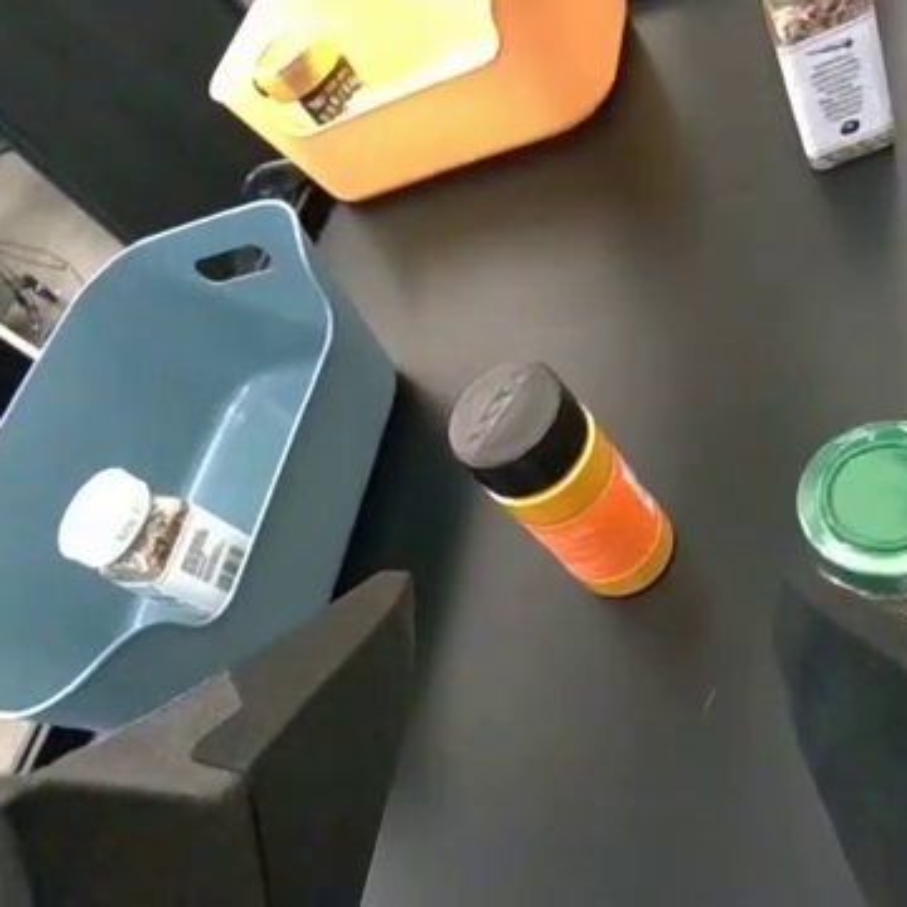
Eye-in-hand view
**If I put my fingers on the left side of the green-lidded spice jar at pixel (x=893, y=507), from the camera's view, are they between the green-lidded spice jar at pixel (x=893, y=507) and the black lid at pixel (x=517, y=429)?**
Yes

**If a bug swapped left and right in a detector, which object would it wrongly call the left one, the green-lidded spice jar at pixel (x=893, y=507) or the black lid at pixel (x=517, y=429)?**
The green-lidded spice jar

